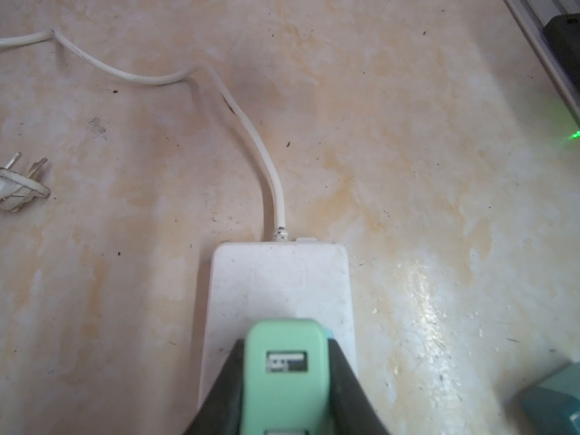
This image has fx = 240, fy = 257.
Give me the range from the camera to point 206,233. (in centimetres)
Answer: 17.5 centimetres
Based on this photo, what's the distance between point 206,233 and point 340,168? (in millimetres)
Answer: 110 millimetres
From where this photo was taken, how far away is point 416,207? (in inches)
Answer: 7.0 inches
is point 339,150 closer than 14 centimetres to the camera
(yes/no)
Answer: no
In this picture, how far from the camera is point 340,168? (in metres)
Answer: 0.191 metres
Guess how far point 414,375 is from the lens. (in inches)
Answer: 5.7 inches
